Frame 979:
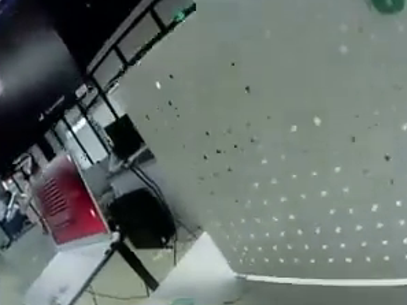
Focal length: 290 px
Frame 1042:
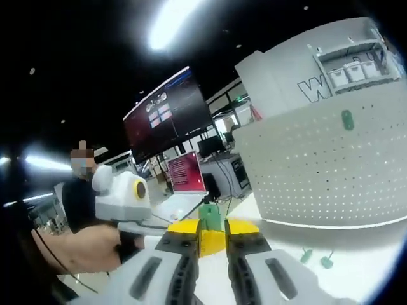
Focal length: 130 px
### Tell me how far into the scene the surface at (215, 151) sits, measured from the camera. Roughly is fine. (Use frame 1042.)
The camera is 3.26 m from the surface at (215, 151).

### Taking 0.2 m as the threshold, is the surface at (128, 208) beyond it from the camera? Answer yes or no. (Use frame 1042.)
no

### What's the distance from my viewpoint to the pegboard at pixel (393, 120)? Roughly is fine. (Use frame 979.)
About 0.20 m from the camera.

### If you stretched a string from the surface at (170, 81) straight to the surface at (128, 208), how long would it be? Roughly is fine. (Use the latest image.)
My estimate is 0.68 m.

